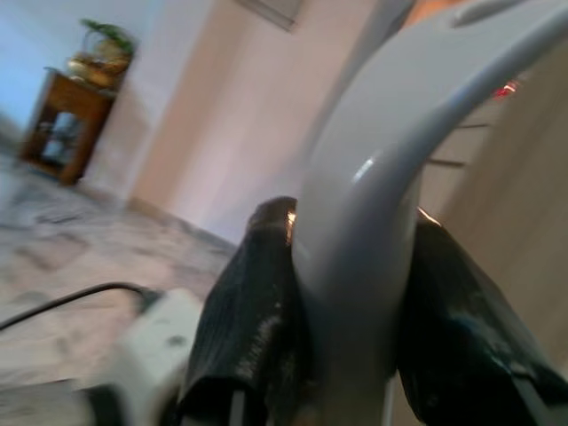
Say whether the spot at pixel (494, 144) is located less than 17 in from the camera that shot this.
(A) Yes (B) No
B

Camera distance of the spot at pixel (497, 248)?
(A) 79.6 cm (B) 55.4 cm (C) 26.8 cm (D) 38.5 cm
A

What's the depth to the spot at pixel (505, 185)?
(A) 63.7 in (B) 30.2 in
B

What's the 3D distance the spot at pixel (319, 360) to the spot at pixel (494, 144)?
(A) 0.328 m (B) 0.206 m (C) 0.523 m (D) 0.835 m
D

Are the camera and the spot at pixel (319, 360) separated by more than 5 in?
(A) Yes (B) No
B

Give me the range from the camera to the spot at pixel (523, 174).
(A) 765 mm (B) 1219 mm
A

